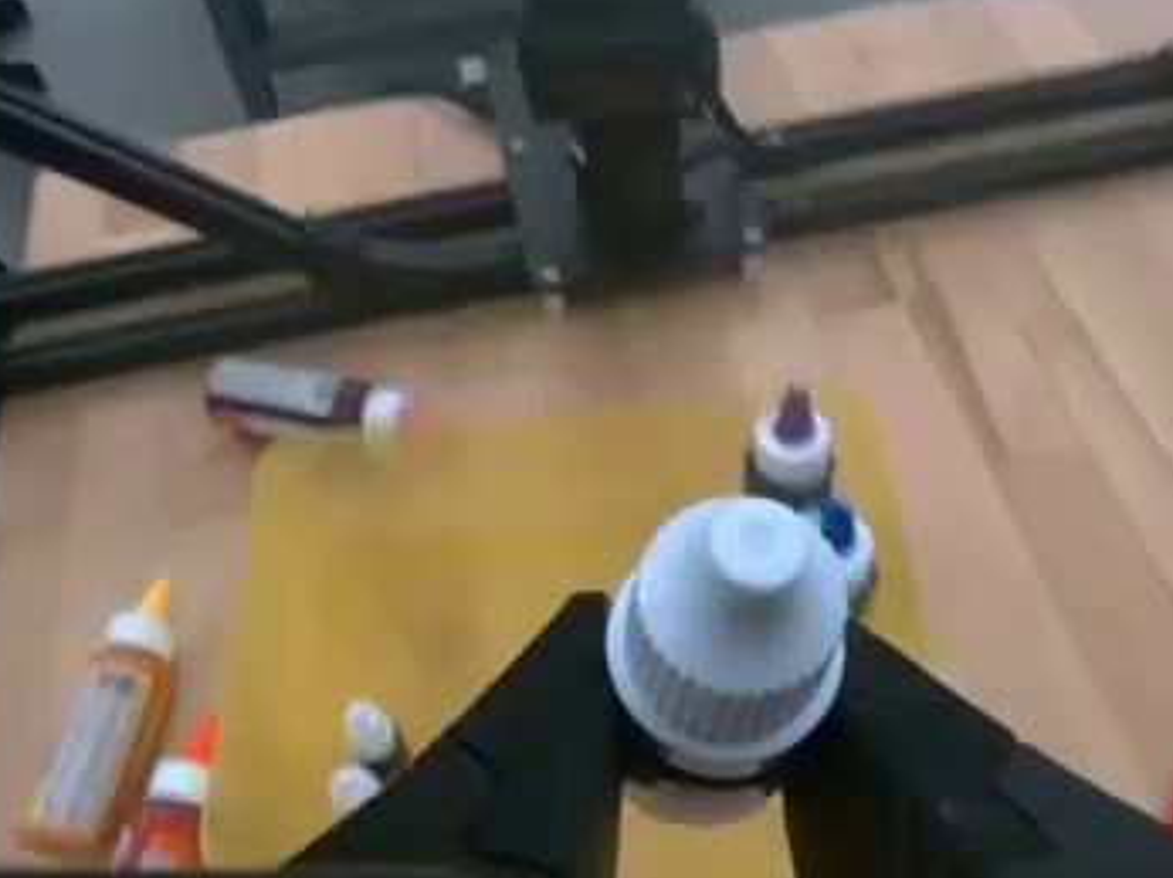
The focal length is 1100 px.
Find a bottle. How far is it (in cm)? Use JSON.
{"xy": [116, 716], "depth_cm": 43.1}
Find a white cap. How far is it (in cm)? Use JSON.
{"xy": [727, 608], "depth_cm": 7.3}
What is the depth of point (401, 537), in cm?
49.9
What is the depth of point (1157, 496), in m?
0.485
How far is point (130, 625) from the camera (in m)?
0.453
